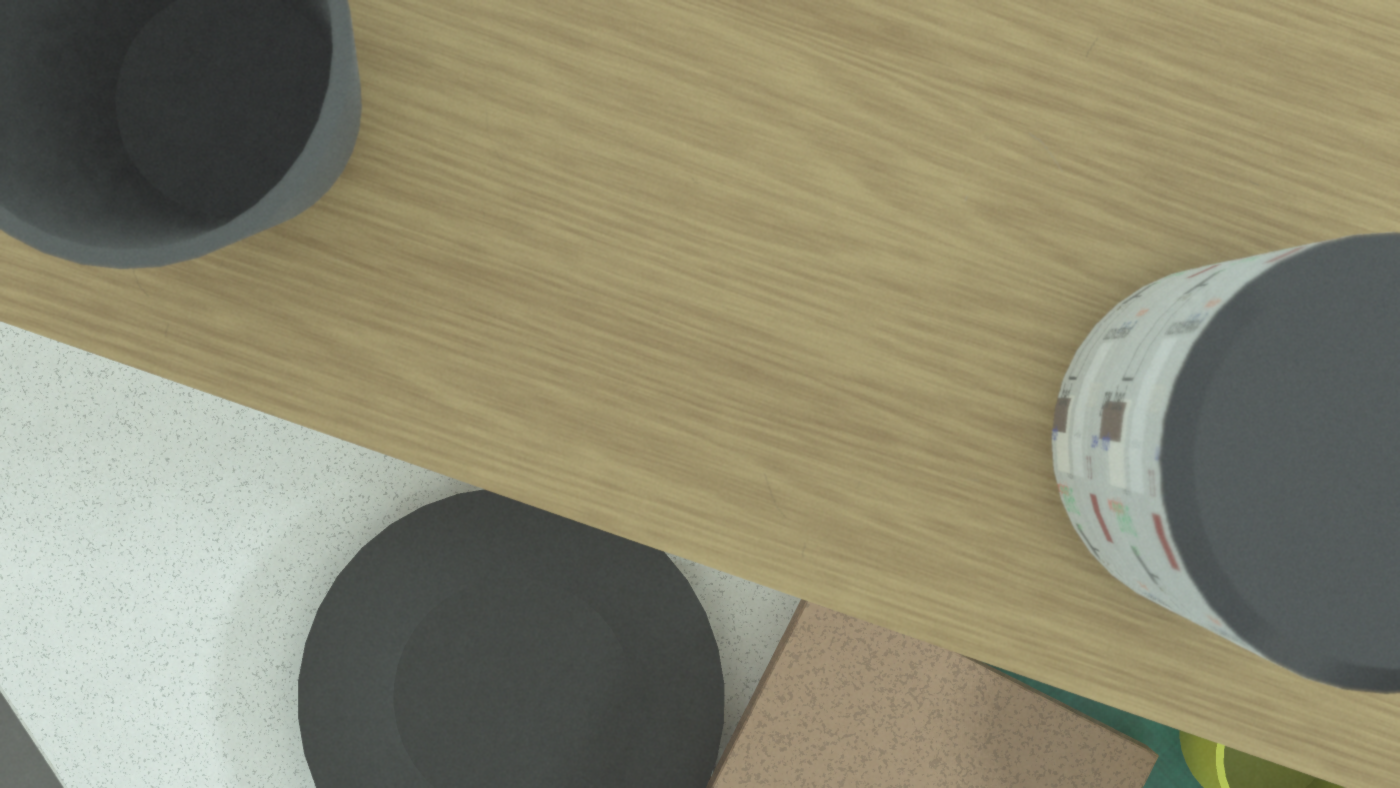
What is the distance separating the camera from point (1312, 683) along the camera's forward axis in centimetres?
48.5

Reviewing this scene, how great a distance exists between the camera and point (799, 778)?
41.16 inches

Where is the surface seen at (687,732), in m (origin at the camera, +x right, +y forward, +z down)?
(-0.005, 1.065, 0.141)

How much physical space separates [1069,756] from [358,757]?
0.963 ft

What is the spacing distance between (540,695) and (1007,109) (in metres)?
0.629

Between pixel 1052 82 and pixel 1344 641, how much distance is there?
0.155 meters

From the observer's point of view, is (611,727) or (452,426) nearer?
(452,426)

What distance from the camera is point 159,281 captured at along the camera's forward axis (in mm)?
484

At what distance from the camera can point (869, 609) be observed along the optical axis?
48.5 centimetres

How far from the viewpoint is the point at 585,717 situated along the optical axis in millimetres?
1073

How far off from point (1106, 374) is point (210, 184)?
6.75 inches

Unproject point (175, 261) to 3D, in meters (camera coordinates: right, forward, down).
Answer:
(-0.081, 0.395, -0.020)

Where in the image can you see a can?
(1251, 453)

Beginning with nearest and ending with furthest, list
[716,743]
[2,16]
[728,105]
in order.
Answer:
1. [2,16]
2. [728,105]
3. [716,743]

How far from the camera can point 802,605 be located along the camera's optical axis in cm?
105.2

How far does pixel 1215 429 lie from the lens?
1.189 feet

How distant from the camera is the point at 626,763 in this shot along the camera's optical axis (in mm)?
1071

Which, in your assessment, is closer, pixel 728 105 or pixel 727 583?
pixel 728 105
